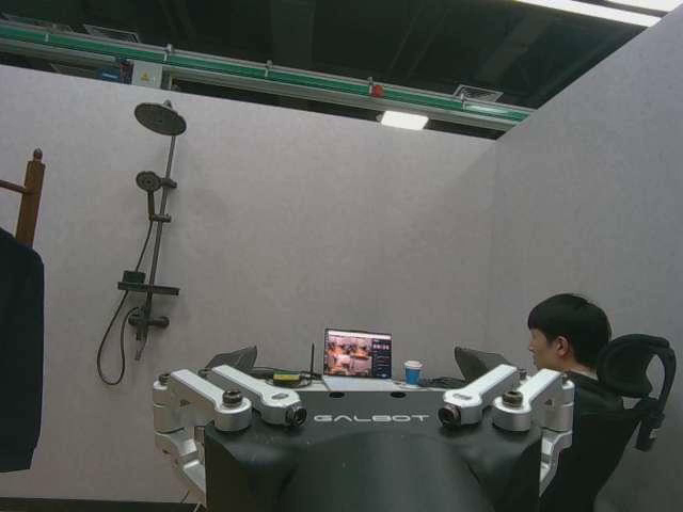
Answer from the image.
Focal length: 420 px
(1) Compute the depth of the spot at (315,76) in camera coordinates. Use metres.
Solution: 4.02 m
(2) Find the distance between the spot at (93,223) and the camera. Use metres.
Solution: 2.11 m
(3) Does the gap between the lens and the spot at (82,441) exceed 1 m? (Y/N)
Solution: Y
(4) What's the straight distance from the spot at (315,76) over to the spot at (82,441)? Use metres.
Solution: 3.48 m
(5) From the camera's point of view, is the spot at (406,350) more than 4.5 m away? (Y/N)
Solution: N
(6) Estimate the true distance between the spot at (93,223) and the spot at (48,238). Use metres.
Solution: 0.22 m
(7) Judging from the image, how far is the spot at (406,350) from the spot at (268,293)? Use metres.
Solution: 0.80 m
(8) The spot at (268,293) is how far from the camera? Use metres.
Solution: 2.20 m
